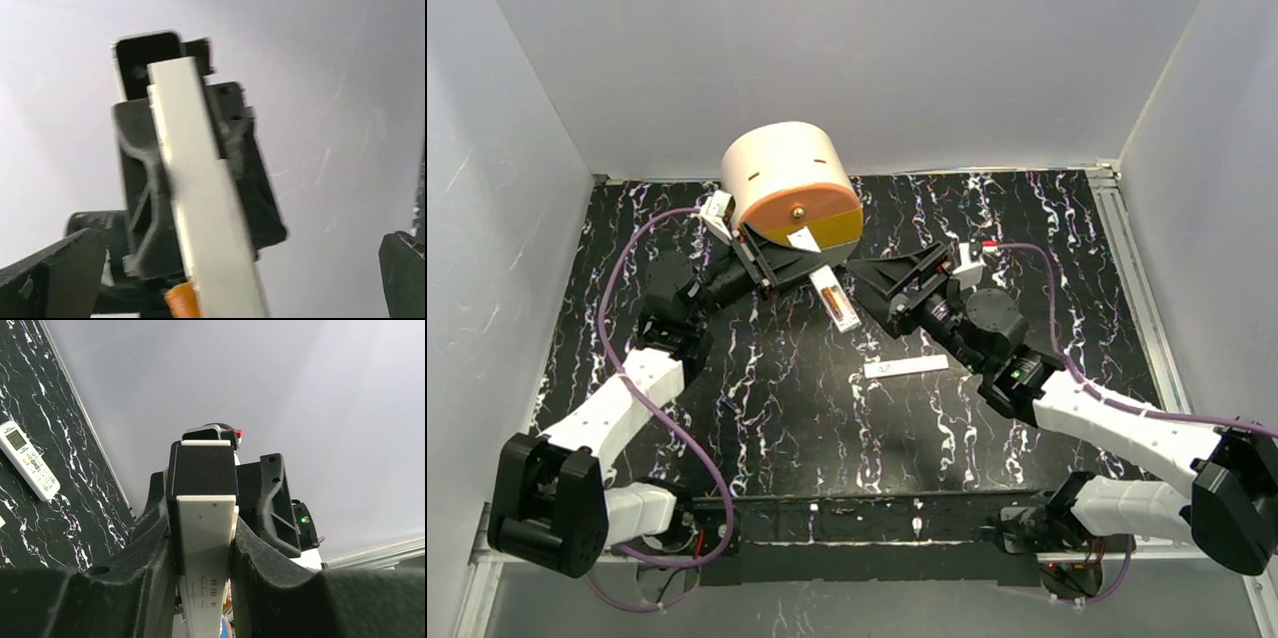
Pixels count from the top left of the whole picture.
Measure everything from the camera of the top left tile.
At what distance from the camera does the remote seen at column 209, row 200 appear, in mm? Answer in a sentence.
The estimated depth of the remote seen at column 209, row 200 from the camera is 178mm.
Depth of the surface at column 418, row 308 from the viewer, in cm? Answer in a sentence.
Looking through the camera, the surface at column 418, row 308 is about 10.9cm away.
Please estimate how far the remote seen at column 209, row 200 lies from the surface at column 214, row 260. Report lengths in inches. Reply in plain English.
Straight-line distance, the remote seen at column 209, row 200 to the surface at column 214, row 260: 0.9in.
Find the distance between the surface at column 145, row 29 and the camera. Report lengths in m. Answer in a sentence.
The z-distance from the camera to the surface at column 145, row 29 is 0.750m.
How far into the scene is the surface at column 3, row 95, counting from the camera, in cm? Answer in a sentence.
The surface at column 3, row 95 lies at roughly 75.2cm from the camera.
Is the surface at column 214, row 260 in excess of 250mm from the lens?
Nope.
